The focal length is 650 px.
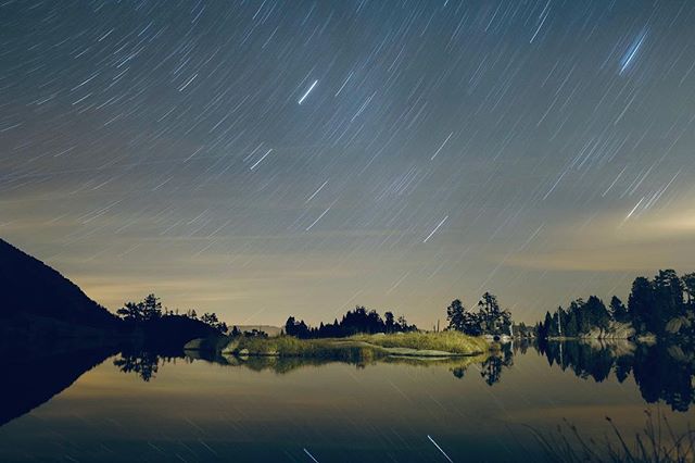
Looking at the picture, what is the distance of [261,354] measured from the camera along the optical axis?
6506 centimetres

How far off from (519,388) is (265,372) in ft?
56.7

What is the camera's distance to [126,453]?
17.2 metres

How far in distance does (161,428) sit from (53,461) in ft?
15.6

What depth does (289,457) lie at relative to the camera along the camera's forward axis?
16547 millimetres

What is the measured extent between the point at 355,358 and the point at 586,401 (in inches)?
1325

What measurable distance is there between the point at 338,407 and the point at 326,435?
5800 mm

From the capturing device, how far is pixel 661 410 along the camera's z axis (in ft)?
75.1

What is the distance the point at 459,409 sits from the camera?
79.6 ft

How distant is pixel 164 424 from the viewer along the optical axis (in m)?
21.8

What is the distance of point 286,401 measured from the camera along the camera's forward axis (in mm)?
26781

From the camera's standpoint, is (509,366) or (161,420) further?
(509,366)

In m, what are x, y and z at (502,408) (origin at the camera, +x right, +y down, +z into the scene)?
(5.92, 6.75, 24.84)

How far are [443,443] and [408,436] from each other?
4.92ft

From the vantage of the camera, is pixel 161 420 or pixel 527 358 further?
pixel 527 358

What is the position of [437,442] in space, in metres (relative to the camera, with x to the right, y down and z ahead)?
(2.48, 5.84, 17.95)

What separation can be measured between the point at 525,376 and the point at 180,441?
26.3 metres

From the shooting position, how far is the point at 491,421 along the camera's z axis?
853 inches

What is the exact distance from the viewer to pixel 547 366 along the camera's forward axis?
1988 inches

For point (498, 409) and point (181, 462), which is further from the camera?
point (498, 409)

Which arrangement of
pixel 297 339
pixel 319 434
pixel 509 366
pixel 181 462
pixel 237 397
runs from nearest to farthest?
pixel 181 462, pixel 319 434, pixel 237 397, pixel 509 366, pixel 297 339

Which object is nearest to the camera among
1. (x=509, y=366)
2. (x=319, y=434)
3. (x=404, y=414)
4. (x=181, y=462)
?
(x=181, y=462)

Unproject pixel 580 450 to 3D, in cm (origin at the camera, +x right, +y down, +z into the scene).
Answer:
(586, 550, 1634)
